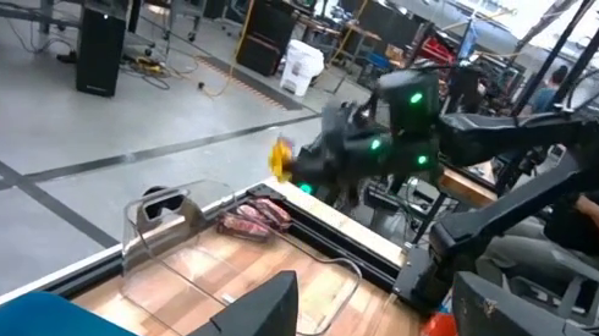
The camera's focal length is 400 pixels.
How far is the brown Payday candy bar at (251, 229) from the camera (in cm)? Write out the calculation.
Actual span ~ 8.6 cm
Endpoints: (219, 221), (271, 234)
Apparent span = sqrt((271 - 219)**2 + (234 - 221)**2) = 54 px
Distance = focal length * actual span / apparent span = 400 * 8.6 / 54 = 63.7 cm
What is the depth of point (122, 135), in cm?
259.7
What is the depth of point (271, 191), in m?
0.789
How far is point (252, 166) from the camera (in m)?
3.008
